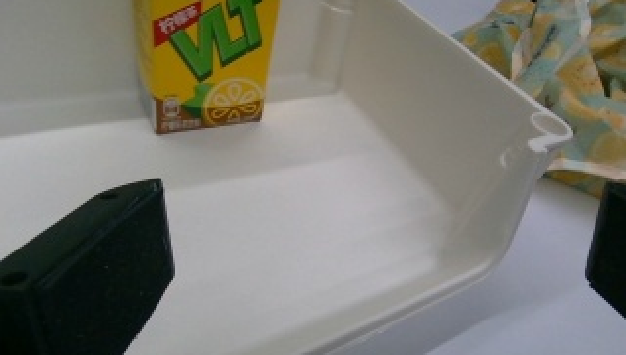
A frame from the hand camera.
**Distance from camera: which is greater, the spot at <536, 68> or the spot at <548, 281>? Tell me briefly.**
I'd go with the spot at <536, 68>.

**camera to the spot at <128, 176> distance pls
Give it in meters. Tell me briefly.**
Roughly 0.218 m.

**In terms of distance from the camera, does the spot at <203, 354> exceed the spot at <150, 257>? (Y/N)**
Y

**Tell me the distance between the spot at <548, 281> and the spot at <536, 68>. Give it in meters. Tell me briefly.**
It comes to 0.133 m.

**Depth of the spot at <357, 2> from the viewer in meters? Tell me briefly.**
0.280 m from the camera.

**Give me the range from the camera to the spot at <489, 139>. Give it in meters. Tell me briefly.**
It's roughly 0.208 m from the lens.

